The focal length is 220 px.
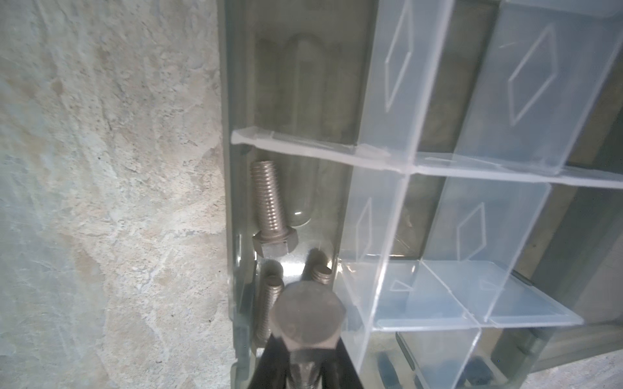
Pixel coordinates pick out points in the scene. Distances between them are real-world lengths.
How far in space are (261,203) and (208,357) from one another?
0.14 m

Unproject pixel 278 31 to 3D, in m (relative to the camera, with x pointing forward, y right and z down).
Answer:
(0.109, -0.013, -0.081)

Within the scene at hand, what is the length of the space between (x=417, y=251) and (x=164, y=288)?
184 millimetres

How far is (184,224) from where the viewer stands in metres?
0.14

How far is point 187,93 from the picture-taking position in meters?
0.12

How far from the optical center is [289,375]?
0.07 m

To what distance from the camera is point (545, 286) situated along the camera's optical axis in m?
0.14

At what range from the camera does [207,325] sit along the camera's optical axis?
16.8 centimetres

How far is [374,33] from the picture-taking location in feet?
0.37

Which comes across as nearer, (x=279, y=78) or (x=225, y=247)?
(x=279, y=78)

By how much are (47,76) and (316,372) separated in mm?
171

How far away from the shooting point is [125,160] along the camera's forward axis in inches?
4.80

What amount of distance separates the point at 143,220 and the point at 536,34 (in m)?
0.25

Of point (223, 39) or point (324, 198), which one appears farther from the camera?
point (324, 198)

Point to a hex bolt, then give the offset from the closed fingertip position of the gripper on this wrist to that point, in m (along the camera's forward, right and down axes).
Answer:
[308,313], offset (-0.016, 0.002, -0.014)

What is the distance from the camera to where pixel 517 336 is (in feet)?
0.50

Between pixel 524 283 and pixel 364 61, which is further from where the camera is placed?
pixel 524 283

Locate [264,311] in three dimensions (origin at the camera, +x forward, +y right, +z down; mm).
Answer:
(147, -26, 68)
